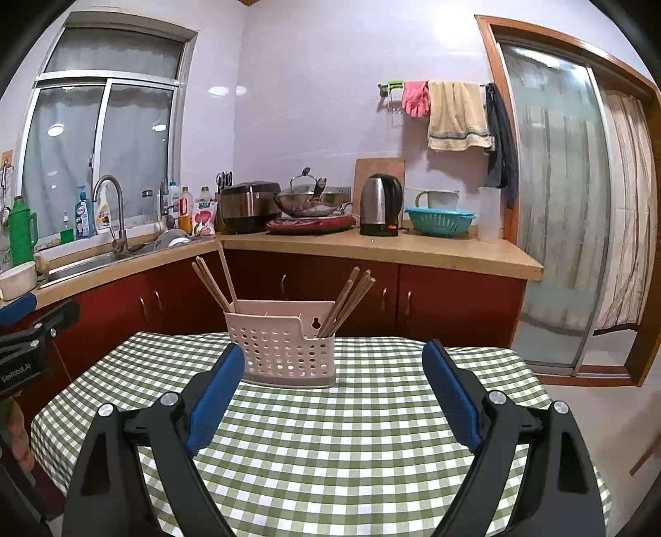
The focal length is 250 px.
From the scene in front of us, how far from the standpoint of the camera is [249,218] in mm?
1084

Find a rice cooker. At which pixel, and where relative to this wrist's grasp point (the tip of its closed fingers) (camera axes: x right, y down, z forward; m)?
(248, 205), offset (-0.382, -0.365, 0.942)

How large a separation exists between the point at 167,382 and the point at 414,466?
1.524 feet

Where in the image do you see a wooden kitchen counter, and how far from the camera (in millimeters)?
(414, 247), 712 millimeters

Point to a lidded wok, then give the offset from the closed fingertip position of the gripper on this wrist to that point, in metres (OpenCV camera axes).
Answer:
(311,202), offset (-0.086, -0.338, 0.846)

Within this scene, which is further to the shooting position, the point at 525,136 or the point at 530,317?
the point at 530,317

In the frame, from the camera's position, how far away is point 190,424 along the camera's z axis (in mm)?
63

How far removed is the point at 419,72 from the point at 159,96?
1662 millimetres

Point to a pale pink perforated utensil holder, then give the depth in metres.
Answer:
(285, 351), 0.402 metres

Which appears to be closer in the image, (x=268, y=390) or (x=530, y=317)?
(x=268, y=390)

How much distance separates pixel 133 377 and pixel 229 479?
1.117 ft

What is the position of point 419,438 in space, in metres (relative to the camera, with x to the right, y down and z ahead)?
(0.126, 0.232, 0.301)

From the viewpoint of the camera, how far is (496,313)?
1.950ft

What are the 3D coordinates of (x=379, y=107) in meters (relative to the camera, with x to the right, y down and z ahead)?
(0.239, -0.883, 1.076)

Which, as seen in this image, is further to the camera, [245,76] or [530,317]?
[245,76]

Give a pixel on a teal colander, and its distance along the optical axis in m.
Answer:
[440,220], 0.859 m

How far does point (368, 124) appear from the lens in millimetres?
1130

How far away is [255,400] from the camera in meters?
0.388

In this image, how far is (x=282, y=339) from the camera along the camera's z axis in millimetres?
395

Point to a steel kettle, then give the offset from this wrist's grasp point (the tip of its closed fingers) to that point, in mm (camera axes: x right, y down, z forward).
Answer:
(381, 204), offset (173, -304, 746)

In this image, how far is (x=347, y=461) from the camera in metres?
0.273

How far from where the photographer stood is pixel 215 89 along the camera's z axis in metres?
1.280

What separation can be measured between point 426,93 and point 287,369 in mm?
1200
